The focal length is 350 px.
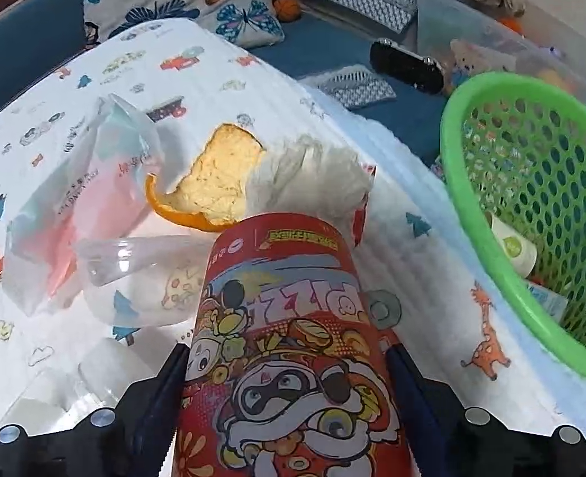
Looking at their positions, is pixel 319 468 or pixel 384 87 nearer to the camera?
pixel 319 468

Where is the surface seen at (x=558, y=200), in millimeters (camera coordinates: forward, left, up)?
(310, -304, 50)

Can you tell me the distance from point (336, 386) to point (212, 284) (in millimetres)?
54

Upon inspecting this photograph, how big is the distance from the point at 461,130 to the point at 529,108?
5.48 inches

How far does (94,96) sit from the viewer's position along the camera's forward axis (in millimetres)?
272

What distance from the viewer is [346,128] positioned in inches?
8.64

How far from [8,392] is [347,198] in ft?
0.70

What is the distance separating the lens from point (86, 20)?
714 mm

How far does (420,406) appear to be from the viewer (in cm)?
7.7

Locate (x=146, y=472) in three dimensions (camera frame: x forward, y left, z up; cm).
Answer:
(6.3, 3.5, -5.4)

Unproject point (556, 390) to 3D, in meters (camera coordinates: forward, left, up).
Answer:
(0.126, -0.136, -0.074)

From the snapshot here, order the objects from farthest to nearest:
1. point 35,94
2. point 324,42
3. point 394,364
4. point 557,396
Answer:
point 324,42, point 35,94, point 557,396, point 394,364

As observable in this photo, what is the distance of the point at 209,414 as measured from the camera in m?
0.08

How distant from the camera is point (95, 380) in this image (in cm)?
10.6

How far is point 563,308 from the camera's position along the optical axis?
0.924 ft

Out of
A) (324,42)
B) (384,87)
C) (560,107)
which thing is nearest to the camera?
(560,107)

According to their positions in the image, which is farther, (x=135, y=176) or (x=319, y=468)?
(x=135, y=176)

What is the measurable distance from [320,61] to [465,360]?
820 mm

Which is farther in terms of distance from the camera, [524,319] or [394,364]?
[524,319]

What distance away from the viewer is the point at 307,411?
7.3 cm

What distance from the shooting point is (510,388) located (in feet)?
0.43

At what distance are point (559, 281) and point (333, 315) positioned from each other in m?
0.40

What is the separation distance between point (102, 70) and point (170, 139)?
17.9 centimetres
